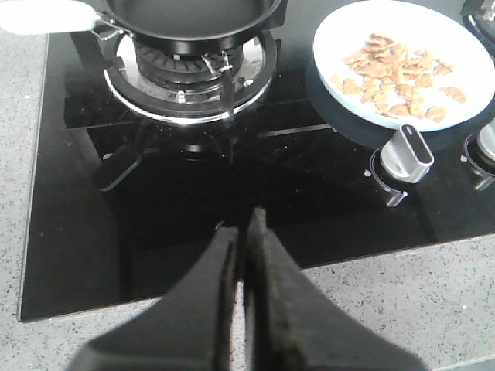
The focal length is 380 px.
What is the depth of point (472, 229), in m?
0.314
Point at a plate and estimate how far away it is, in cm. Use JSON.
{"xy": [416, 26], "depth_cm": 43.4}
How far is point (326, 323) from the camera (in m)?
0.066
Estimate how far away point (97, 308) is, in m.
0.268
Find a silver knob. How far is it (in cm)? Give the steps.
Pixel: (406, 156)
Endpoints: (390, 139), (425, 174)
Span in pixels = √((425 - 390)² + (174 - 139)²) = 49 px
True span ≈ 4.1 cm
Depth = focal length × true span / span in pixels = 380 × 4.1 / 49 = 31.8 cm
